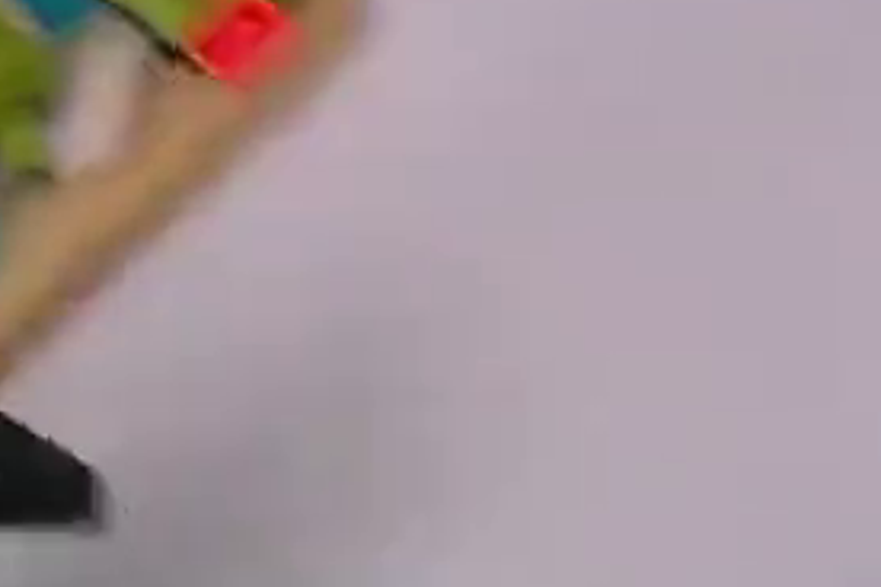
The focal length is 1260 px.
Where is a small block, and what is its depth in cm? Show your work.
Pixel: (237, 46)
Edge pixels: (209, 71), (272, 7)
Apparent size = √((272 − 209)² + (71 − 7)²) = 90 px
True size ≈ 3.5 cm
Distance = focal length × true size ÷ apparent size = 1260 × 3.5 ÷ 90 = 49.0 cm
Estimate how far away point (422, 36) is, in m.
0.482
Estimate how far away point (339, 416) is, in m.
0.384
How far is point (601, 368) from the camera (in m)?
0.346
